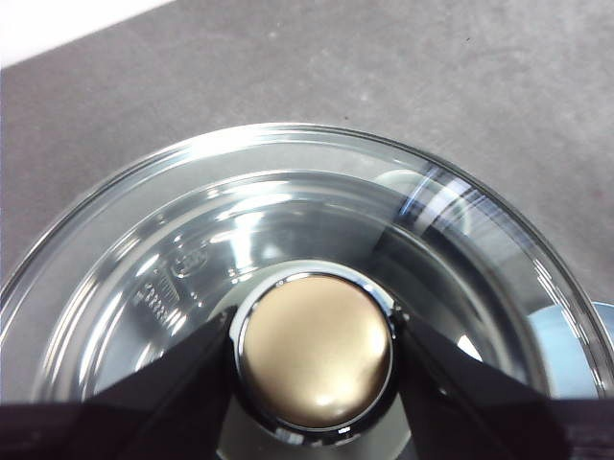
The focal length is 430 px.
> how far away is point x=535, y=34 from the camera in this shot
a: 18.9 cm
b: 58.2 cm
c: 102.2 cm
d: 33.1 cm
b
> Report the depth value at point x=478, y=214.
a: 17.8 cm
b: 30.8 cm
a
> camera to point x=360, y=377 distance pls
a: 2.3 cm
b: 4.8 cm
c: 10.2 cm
c
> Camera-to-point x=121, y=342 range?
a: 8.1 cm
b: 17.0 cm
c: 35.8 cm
b
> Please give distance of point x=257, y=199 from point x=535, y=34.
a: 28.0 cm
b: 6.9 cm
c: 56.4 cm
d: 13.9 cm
c
